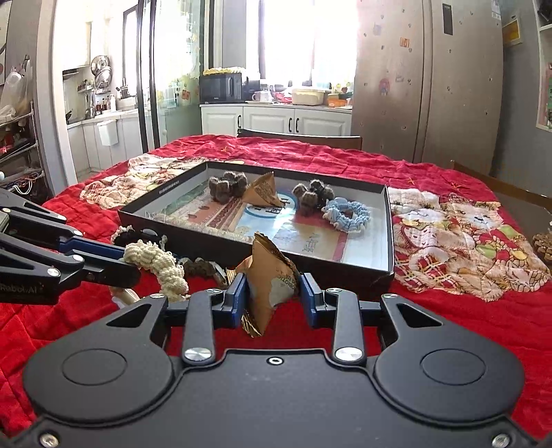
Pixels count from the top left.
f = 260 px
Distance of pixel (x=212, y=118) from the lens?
7.0 ft
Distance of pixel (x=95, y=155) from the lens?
9.5 ft
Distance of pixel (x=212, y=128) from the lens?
7.2 ft
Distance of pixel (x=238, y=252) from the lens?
0.8 ft
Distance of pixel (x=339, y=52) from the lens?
6.1 ft
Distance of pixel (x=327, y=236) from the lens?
1.0 ft
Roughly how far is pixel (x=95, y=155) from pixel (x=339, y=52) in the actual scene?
10.8 ft
